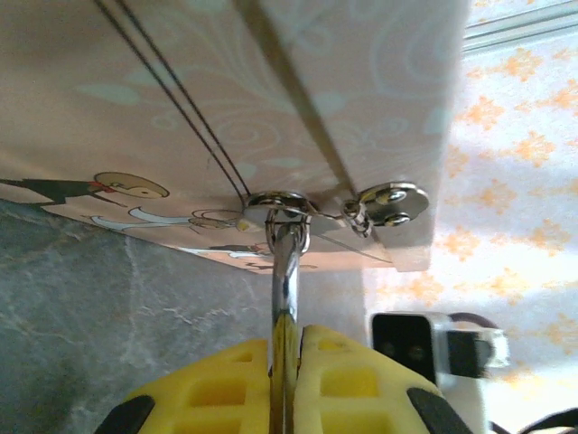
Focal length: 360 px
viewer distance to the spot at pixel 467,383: 7 inches
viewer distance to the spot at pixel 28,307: 3 inches
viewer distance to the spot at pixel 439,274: 23 inches
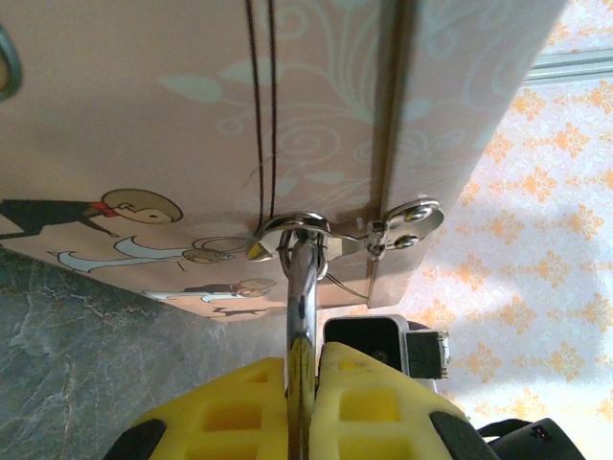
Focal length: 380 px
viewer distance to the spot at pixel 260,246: 3 inches
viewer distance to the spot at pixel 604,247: 24 inches
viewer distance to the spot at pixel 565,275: 24 inches
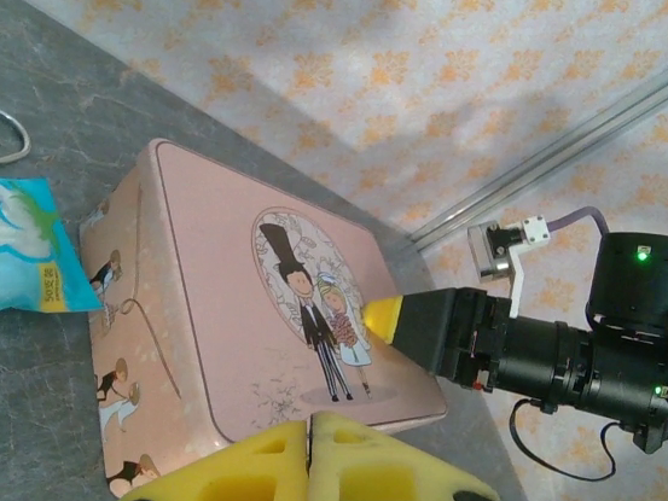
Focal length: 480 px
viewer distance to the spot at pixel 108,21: 17 inches
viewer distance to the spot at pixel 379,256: 17 inches
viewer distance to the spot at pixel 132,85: 17 inches
